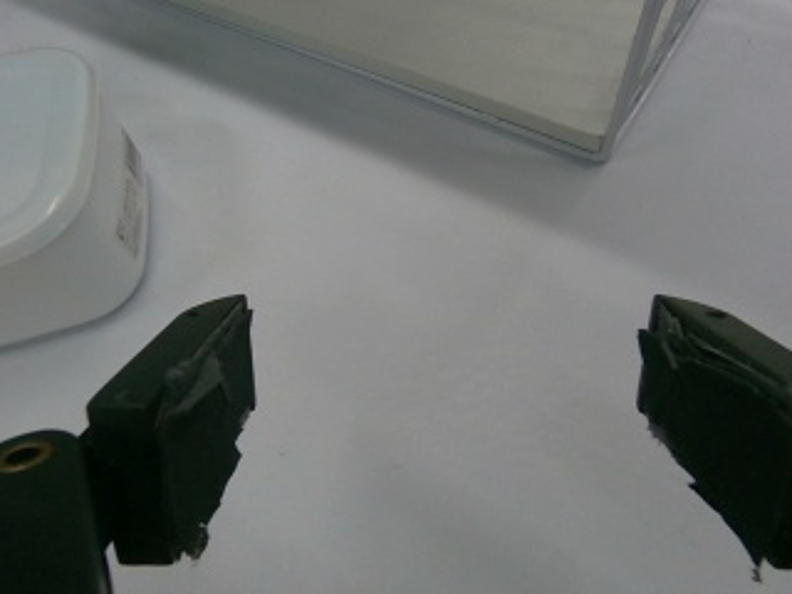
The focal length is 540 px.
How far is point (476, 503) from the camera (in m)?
0.181
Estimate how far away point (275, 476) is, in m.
0.193
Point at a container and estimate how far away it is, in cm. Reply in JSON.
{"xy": [13, 206], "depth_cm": 18.5}
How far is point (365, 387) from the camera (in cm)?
20.6
